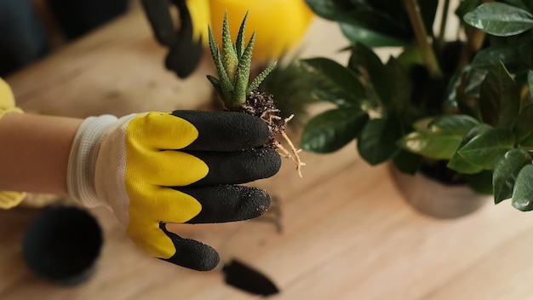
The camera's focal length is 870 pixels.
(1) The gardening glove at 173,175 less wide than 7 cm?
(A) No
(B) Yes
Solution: (A) No
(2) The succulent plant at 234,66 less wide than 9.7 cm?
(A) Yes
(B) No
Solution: (A) Yes
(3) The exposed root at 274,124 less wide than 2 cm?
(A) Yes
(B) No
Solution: (B) No
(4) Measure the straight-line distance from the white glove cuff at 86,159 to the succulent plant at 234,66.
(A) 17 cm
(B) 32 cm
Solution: (A) 17 cm
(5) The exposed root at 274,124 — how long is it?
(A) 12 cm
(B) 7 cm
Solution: (B) 7 cm
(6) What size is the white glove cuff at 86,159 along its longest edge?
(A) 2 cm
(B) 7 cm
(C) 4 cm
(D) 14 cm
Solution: (B) 7 cm
